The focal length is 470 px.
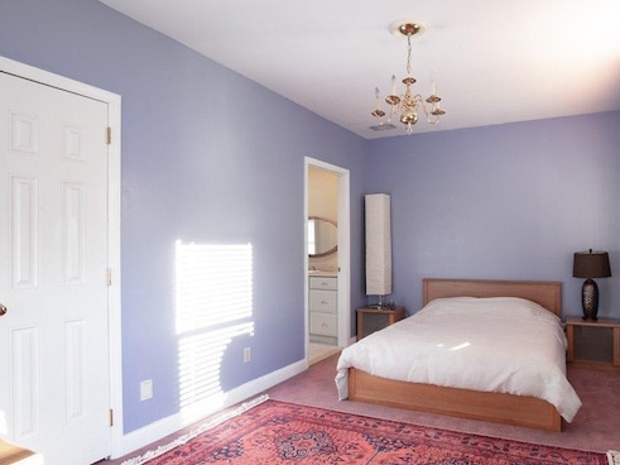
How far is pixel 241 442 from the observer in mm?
2844

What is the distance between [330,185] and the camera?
646 cm

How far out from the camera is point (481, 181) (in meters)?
5.19

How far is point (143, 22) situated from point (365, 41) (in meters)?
1.37

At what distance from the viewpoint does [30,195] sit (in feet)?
7.77

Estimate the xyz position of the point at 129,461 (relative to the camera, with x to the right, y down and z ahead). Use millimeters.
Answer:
(-979, 1250, 2624)

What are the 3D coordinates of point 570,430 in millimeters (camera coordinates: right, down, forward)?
(1652, 1255, 2877)

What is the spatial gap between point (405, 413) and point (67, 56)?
3.01 metres

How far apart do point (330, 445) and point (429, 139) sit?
12.5 ft

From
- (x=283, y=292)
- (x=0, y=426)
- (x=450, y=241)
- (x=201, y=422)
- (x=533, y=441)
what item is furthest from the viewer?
(x=450, y=241)

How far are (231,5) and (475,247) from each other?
3685 mm

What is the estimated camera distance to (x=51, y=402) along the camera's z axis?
2.44 metres

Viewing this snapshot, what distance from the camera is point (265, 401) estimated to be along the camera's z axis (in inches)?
142

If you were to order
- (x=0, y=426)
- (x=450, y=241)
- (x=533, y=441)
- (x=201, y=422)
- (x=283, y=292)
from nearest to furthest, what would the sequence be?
(x=0, y=426) < (x=533, y=441) < (x=201, y=422) < (x=283, y=292) < (x=450, y=241)

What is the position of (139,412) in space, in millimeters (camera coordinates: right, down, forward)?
(-1013, 1076, 2878)

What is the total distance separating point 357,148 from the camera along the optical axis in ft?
18.7

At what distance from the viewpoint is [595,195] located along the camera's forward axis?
4.61 m

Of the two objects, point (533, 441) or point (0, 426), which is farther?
point (533, 441)

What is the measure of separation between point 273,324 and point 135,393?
4.73 ft

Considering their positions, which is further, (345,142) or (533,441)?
(345,142)

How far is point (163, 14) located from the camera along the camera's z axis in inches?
111

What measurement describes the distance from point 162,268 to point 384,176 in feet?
11.3

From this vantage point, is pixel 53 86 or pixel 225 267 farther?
pixel 225 267
